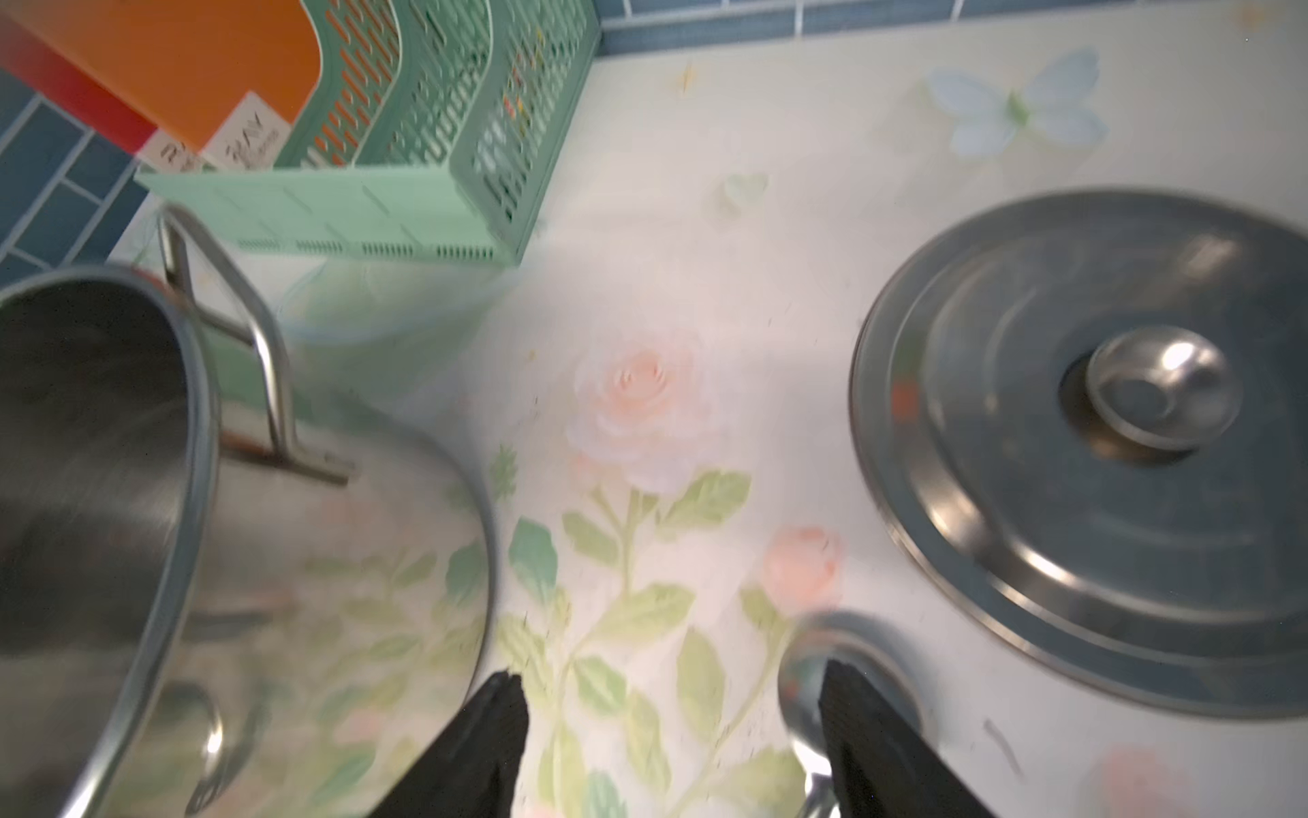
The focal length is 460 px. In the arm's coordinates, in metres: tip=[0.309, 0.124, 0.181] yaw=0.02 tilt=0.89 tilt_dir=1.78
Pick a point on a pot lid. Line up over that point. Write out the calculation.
Pot lid: pixel (1024, 495)
Going straight down, the gripper lands at: (733, 655)
Gap right in the picture ≈ 0.150 m
Gap up in the picture ≈ 0.070 m
Picture right, in the arm's axes = (cos(yaw), sin(yaw)) = (cos(0.02), sin(0.02)) = (1.000, 0.020)
Picture up, in the arm's axes = (-sin(yaw), cos(yaw)) = (-0.020, 1.000)
Move = gap right × picture right + gap up × picture up = 0.150 × (1.000, 0.020) + 0.070 × (-0.020, 1.000) = (0.149, 0.073) m
Goal = tip + move = (0.309, 0.124) + (0.149, 0.073) = (0.458, 0.197) m
Length of the move = √(0.149² + 0.073²) = 0.166 m
Lined up before moving (within 0.02 m)? 0.166 ≥ 0.02, so no
